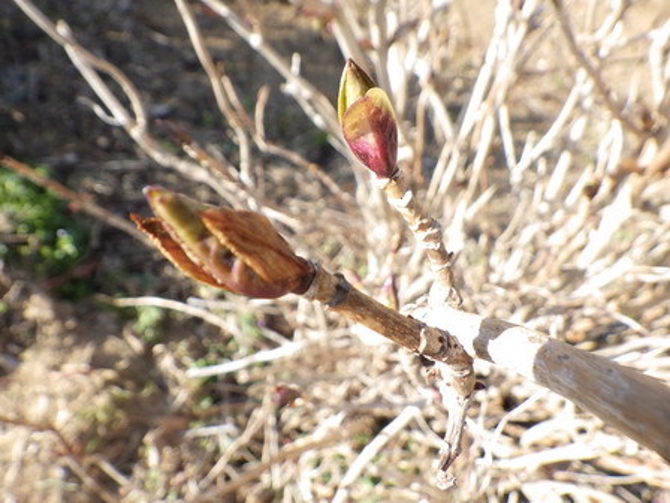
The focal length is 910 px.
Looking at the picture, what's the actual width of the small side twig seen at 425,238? 0.3 cm
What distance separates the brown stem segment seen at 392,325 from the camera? 9.1 cm
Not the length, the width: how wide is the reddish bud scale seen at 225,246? 0.7 cm
